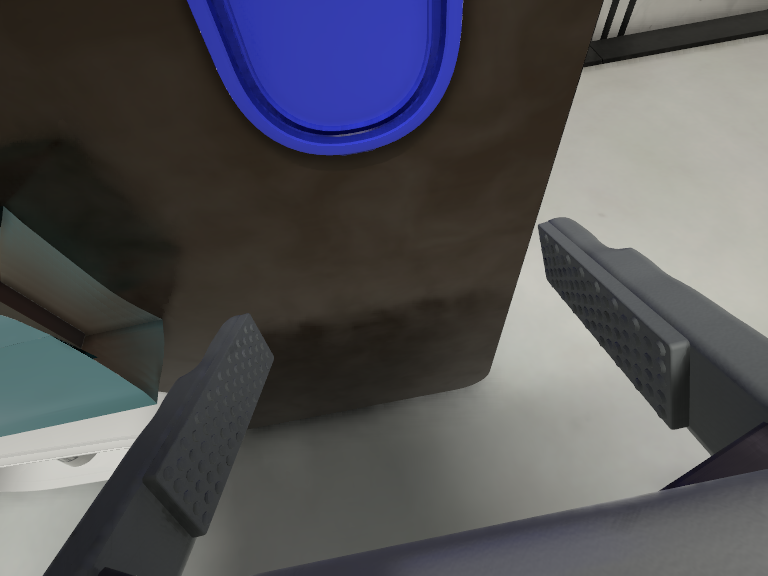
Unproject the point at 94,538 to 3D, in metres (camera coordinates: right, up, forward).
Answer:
(-0.054, -0.047, 0.076)

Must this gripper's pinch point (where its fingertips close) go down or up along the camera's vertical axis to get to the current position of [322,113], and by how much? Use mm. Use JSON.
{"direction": "up", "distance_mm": 80}

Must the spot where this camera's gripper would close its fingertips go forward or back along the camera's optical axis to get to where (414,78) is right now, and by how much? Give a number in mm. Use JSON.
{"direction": "forward", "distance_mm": 27}

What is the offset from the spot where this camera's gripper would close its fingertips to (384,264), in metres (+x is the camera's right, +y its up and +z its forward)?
(-0.004, 0.020, 0.137)

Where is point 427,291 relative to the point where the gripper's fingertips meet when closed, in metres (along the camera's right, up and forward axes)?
(0.030, 0.000, 0.174)

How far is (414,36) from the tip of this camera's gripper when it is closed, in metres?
0.103

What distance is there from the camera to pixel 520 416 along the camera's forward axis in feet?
1.649

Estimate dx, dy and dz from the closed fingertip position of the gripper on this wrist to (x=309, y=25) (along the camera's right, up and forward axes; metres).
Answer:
(-0.032, 0.100, 0.004)

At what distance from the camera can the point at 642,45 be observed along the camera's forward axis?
3.031 ft

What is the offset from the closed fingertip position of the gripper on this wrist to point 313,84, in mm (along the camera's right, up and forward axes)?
(-33, 87, 22)

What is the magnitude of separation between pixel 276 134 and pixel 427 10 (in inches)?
3.06

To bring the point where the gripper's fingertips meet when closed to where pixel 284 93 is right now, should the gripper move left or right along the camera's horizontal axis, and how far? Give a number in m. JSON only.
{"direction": "left", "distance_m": 0.045}

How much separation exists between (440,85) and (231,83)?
85 mm

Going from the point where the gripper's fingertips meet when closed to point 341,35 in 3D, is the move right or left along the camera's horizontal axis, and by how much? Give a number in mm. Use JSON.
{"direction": "left", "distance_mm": 20}

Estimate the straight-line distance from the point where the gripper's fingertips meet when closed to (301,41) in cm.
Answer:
10.3

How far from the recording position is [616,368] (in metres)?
0.525

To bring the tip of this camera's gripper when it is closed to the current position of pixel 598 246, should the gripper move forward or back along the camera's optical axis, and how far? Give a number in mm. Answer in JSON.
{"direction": "back", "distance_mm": 37}

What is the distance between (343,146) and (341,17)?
52mm

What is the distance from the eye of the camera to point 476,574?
39 millimetres

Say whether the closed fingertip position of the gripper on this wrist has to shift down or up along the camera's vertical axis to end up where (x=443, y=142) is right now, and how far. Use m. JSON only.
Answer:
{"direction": "up", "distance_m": 0.078}
